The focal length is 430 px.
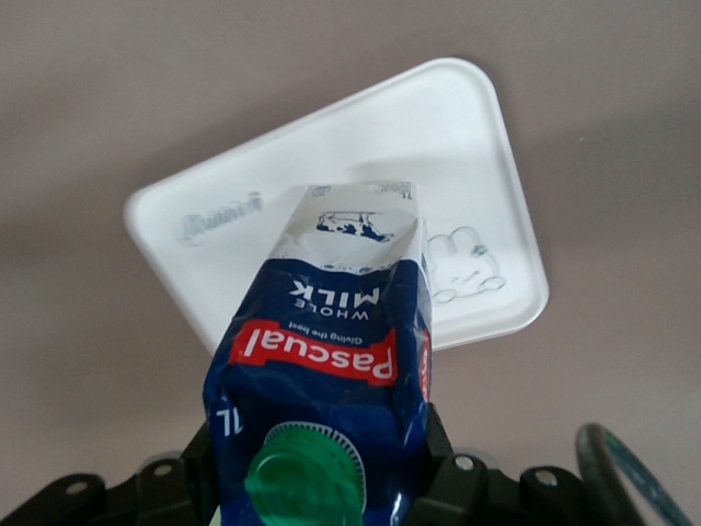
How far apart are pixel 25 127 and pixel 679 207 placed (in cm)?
50.4

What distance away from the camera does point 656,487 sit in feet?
1.387

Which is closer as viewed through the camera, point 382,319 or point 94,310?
point 382,319

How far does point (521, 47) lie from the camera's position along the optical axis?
0.869 ft

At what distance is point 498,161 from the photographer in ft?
0.965

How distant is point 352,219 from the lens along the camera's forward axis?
0.200m

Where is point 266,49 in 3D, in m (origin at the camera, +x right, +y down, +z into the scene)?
(-0.059, -0.148, 0.289)

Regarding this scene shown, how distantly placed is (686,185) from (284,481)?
1.067 ft

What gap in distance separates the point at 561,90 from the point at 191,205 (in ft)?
0.930

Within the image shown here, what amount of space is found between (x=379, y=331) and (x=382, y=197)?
0.112 metres

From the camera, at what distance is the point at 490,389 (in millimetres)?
407

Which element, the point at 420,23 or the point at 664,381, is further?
the point at 664,381

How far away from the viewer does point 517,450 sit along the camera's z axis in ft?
1.451

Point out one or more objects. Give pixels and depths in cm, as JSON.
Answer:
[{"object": "milk", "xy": [329, 350], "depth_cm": 12.6}, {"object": "tray", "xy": [438, 143], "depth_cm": 29.4}]

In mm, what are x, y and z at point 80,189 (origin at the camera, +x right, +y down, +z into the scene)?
(-235, -65, 362)

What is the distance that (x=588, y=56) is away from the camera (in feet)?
0.857

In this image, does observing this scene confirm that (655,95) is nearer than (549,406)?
Yes

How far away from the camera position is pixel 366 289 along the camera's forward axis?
154 mm
